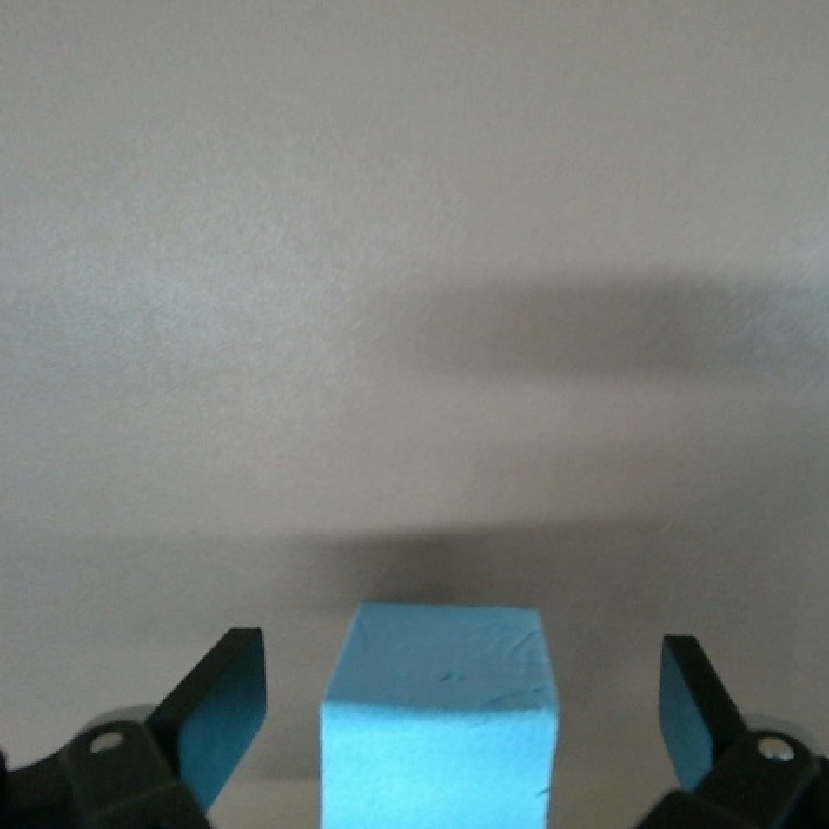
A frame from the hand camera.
| fingertip-to-sky-blue block distance | 0.9 centimeters |
